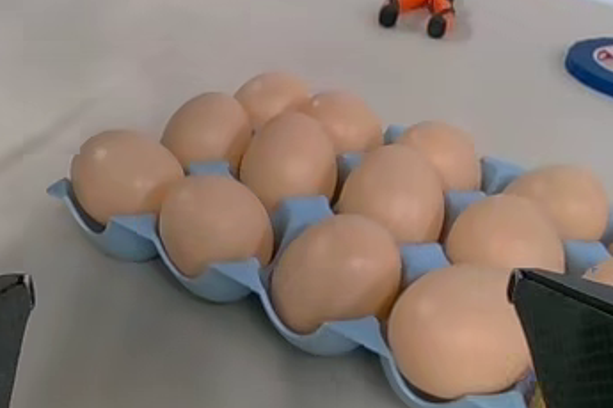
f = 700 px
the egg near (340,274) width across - 4.4 cm
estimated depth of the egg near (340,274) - 22.7 cm
